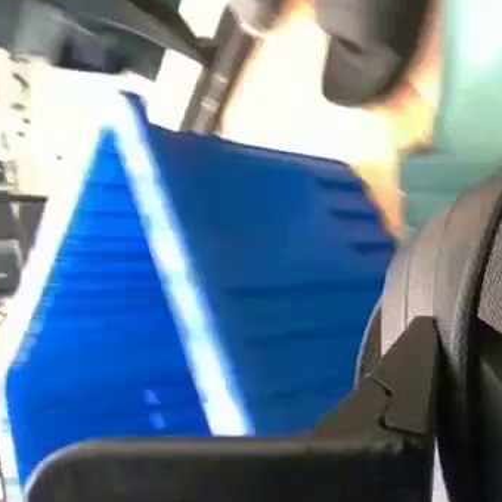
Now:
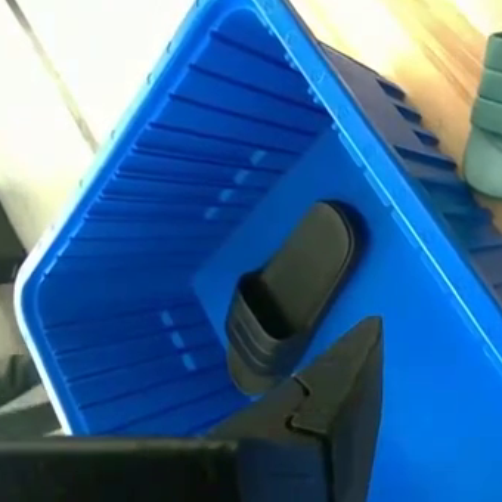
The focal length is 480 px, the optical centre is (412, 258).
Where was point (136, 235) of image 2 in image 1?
[100, 327]
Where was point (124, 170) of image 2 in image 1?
[57, 280]
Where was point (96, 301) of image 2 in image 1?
[73, 386]
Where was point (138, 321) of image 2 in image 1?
[118, 402]
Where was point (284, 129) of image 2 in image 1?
hidden
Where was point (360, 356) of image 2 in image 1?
on the gripper
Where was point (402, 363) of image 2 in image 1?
hidden
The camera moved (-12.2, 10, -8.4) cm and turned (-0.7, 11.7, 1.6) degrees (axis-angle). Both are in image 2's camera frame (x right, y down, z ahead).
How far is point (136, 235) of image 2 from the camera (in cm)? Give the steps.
Same point in image 1: (100, 327)
Lens distortion: small
Corrected for the turn = (100, 327) rotated by (0.7, -11.7, -1.6) degrees = (-60, 345)
Shift in x = -60 - 136 = -196 px
Pixels from centre = -60 - 412 = -472 px
Depth = (focal length × move right - pixels from centre × move ahead) / shift = (480 × (-12.2) - (-472) × (-8.4)) / (-196) = (-5856 - 3964.8) / (-196) = -9820.8 / (-196) = 50.1 cm
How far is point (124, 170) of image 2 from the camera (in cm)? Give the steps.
Same point in image 1: (57, 280)
Lens distortion: too large to triangulate
Estimated depth ≈ 41.4 cm
